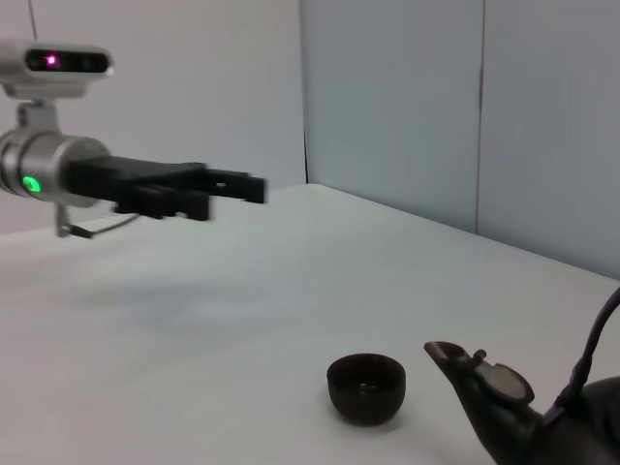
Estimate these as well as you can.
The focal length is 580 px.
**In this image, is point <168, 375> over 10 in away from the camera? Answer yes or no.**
yes

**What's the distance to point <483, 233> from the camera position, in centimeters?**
Somewhere near 74.6 cm.

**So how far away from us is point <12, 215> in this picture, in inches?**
Roughly 32.6 in from the viewpoint.

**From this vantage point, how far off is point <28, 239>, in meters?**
I'd say 0.795 m.

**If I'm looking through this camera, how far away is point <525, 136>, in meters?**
I'd estimate 0.661 m.

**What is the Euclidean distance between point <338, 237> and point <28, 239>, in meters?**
Best guess: 0.417 m.

